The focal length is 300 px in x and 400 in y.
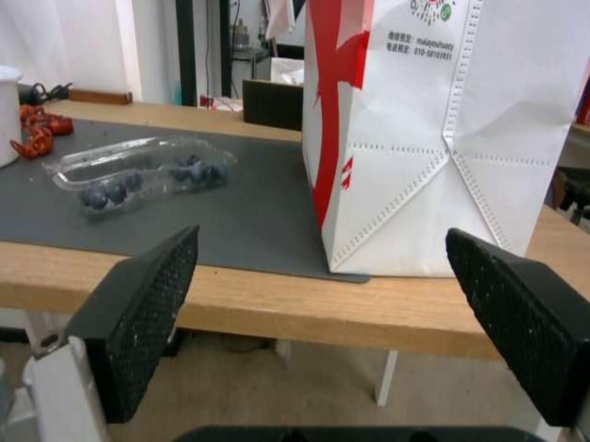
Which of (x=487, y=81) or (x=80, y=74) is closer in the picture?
(x=487, y=81)

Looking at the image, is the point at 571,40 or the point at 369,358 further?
the point at 369,358

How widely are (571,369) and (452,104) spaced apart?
8.45 inches

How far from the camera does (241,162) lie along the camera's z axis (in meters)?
0.52

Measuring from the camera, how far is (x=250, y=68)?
196.5 cm

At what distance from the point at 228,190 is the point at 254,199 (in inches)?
1.67

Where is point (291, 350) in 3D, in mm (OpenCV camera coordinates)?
(-27, 396, 1237)

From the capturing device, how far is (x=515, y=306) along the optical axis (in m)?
0.08

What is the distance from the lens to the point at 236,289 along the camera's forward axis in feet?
0.88

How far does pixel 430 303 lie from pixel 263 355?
1.03m

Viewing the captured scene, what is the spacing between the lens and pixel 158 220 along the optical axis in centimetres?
34.5

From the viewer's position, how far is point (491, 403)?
114.6cm

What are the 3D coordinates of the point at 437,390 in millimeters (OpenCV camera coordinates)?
(551, 493, 1163)

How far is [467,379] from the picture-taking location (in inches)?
47.93

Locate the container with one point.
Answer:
[147, 175]

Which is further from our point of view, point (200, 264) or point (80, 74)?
point (80, 74)

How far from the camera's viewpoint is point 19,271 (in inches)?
10.19

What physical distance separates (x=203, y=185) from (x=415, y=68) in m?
0.30
